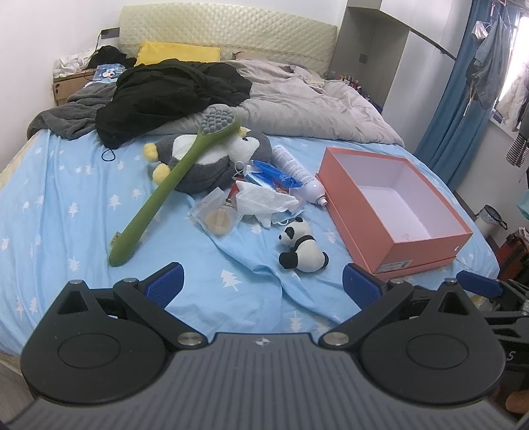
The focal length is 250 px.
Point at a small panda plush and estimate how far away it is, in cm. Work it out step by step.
Location: (304, 256)
Opposite edges: (285, 228), (311, 272)
Span in the image = √((311 - 285)² + (272 - 228)²) = 51 px
Physical span ≈ 9.5 cm
Distance = focal length × physical span / span in the image = 250 × 9.5 / 51 = 46.6 cm
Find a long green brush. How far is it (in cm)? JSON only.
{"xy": [219, 124], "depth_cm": 54.5}
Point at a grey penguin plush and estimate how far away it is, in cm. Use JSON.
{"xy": [214, 169], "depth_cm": 54.6}
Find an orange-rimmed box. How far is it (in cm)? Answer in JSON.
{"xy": [397, 227], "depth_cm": 60.2}
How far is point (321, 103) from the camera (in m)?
1.08
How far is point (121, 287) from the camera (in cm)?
8.2
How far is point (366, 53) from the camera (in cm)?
189.7
